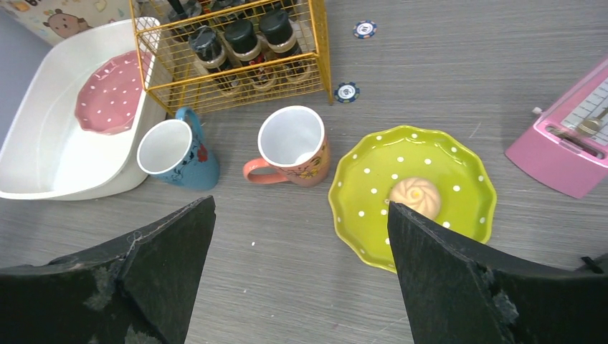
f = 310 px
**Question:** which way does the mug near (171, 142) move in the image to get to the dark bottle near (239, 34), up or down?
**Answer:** Up

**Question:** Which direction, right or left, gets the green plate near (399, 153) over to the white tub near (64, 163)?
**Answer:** Left

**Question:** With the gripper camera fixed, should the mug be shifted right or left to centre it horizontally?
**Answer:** Right

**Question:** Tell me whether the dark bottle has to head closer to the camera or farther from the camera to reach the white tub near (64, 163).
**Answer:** Farther

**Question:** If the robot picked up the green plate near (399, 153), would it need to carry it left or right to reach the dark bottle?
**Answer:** Left

